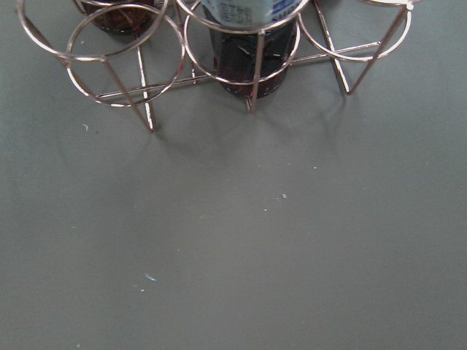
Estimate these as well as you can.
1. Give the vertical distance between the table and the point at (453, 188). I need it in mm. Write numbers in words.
zero millimetres
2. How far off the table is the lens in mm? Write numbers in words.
two hundred eighty-two millimetres
